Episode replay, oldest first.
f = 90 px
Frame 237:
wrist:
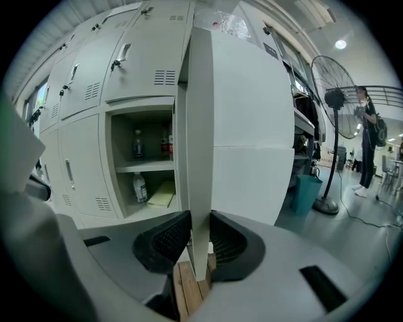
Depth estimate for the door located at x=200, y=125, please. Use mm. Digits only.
78
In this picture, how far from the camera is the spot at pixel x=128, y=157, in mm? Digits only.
445
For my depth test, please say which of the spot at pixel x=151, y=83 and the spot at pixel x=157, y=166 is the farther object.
spot at pixel x=157, y=166
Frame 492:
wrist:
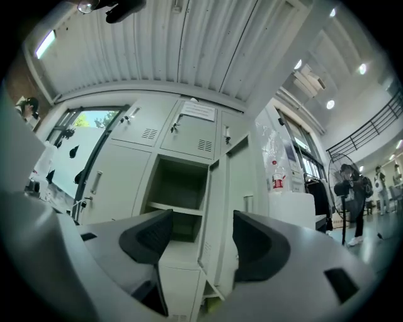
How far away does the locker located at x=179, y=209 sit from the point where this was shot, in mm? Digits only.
390
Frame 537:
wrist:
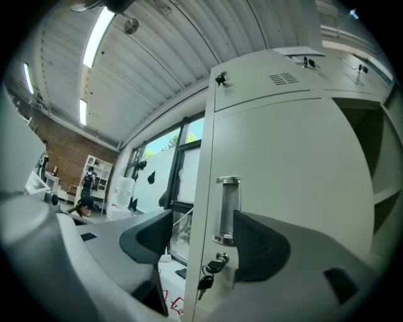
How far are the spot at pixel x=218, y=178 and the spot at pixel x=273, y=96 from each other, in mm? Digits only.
218
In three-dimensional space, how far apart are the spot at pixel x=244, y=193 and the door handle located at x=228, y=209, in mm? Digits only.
35
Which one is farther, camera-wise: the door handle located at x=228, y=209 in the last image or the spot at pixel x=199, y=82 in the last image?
spot at pixel x=199, y=82 in the last image
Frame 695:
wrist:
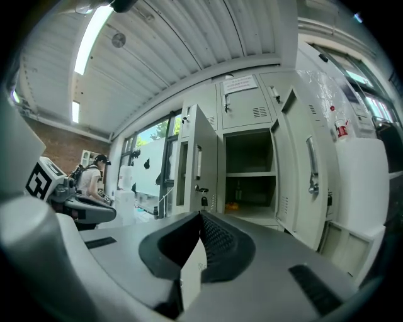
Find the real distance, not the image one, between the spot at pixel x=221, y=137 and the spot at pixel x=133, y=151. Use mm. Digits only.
3043
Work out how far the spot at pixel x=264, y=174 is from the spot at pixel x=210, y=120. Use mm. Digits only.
434
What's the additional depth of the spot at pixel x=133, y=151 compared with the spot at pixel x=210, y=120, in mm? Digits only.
2009
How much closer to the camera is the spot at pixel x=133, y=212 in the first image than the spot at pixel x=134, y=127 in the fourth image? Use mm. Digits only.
2112
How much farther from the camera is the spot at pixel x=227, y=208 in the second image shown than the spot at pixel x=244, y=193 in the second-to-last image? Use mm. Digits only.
108
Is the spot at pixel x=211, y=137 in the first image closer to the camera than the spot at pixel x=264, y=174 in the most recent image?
yep
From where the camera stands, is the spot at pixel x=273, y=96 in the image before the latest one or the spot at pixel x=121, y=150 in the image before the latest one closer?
spot at pixel x=273, y=96 in the image before the latest one
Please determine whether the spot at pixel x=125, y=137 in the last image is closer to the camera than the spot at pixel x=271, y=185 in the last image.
nope
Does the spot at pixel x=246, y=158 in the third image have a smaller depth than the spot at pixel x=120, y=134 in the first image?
yep
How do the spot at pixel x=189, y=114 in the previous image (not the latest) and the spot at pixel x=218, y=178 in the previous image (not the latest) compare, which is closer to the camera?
spot at pixel x=218, y=178 in the previous image (not the latest)
